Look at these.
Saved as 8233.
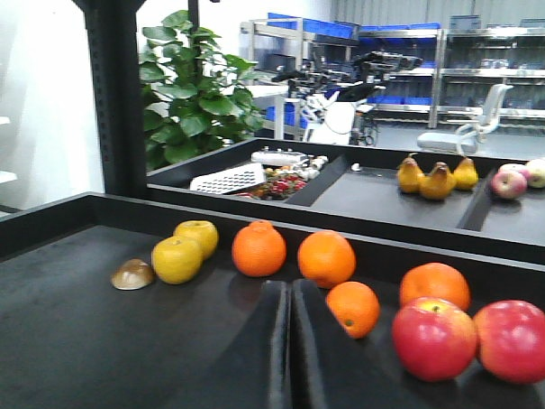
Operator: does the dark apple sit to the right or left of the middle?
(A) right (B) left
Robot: (A)
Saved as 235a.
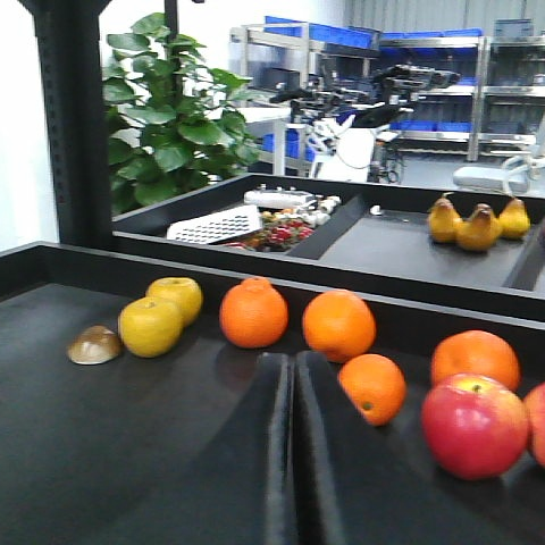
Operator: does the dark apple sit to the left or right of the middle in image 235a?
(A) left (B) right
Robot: (B)
